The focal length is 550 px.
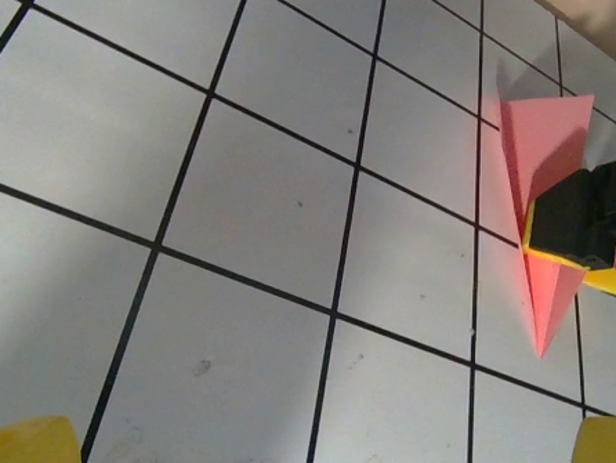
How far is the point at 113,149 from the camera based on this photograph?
26.9cm

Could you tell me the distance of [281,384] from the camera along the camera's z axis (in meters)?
0.264

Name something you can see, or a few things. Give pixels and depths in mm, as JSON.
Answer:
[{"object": "plane", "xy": [540, 145], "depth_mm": 404}]

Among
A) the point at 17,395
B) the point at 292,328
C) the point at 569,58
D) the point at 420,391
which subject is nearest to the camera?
the point at 17,395

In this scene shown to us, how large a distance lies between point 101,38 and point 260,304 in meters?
0.163

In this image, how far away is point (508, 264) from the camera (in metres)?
0.379

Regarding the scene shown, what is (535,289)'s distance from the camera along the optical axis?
0.377 metres

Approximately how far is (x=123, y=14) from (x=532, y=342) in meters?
0.322

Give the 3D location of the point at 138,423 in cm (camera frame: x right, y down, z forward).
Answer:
(-7.1, 8.1, 22.7)

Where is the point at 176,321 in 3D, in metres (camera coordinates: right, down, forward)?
(-0.061, 0.041, 0.252)

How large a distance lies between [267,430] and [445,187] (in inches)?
8.24

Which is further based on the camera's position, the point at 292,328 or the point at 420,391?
the point at 420,391

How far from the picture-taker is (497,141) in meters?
0.427

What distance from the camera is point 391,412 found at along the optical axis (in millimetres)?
288

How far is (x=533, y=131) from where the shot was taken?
41.0cm

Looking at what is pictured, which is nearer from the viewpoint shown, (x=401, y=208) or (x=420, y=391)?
(x=420, y=391)

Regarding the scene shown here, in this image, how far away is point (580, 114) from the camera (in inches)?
15.36

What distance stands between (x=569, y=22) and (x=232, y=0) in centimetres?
41.1
